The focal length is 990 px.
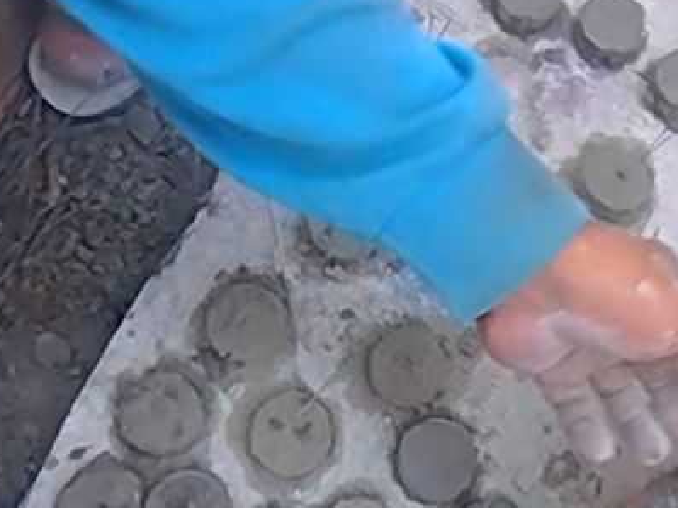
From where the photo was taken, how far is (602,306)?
1.138ft

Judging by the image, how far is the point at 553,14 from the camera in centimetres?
61.1

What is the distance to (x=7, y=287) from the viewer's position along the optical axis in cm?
66.3

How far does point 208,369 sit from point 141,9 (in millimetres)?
284

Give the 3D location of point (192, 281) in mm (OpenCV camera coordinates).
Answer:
(-84, 15, 589)

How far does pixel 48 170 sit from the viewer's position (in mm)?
686

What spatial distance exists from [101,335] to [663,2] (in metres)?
0.420

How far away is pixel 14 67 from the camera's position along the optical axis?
0.682 meters

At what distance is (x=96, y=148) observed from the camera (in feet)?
2.249

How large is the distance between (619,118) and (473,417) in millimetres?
205

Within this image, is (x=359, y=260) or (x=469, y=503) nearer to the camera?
(x=469, y=503)

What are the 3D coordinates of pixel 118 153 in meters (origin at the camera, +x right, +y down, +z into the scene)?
(-0.148, -0.069, 0.684)

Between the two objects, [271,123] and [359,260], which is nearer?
[271,123]

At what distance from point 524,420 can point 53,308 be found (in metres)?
0.311

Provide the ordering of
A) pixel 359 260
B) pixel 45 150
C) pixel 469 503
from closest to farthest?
1. pixel 469 503
2. pixel 359 260
3. pixel 45 150

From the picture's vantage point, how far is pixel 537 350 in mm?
367

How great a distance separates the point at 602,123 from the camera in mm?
596

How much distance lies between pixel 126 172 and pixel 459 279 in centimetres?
38.5

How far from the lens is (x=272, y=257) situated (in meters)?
0.584

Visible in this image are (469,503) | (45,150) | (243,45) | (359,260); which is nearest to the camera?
(243,45)

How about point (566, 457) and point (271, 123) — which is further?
point (566, 457)

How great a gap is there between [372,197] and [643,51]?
33.5cm

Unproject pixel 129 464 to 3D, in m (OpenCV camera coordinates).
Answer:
(-0.112, 0.113, 0.557)
